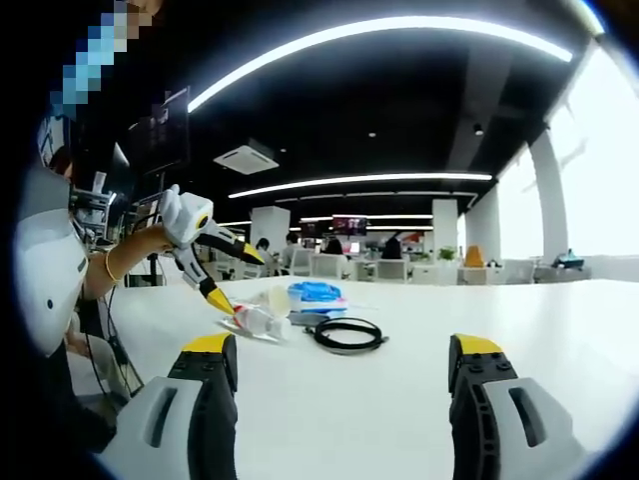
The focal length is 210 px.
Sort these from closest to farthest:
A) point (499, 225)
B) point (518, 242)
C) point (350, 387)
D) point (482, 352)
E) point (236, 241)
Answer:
point (482, 352)
point (350, 387)
point (236, 241)
point (518, 242)
point (499, 225)

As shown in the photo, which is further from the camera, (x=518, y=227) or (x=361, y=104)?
(x=518, y=227)

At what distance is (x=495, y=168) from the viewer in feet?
11.27

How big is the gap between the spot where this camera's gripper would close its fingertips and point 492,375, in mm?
87

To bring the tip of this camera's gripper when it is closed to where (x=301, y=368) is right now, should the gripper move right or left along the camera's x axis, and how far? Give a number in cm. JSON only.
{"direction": "left", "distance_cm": 6.4}

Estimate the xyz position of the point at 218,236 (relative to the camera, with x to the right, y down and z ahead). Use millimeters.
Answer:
(-210, -12, 324)

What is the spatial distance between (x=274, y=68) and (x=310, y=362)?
2.62 metres

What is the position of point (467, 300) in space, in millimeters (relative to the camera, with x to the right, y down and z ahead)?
(473, 211, 665)

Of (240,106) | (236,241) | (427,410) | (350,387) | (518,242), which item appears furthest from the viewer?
(518,242)

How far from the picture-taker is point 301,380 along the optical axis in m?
0.22

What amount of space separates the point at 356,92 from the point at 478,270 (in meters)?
3.09

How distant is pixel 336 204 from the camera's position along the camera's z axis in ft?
18.63

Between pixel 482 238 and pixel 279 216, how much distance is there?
17.815 ft

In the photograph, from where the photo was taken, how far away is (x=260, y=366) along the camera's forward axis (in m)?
0.24

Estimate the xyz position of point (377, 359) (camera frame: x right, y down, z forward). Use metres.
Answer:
(0.058, 0.176, 0.285)

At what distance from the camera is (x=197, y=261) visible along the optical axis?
0.905ft

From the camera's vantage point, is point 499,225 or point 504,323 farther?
point 499,225

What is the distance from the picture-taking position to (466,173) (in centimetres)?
380.5

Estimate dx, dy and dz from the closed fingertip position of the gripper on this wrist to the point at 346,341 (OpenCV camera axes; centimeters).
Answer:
(0.1, 12.1, 22.7)

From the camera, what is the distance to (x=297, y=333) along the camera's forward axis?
1.257 feet

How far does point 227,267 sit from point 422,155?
15.524 ft

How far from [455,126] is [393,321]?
319.4 centimetres

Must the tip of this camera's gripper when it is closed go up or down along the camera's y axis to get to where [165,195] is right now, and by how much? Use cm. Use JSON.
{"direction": "up", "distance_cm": 12.2}

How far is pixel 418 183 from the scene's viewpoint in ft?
15.88

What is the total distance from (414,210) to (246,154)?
441.9 cm

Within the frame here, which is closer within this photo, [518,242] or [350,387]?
[350,387]

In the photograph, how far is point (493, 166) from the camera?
3.39m
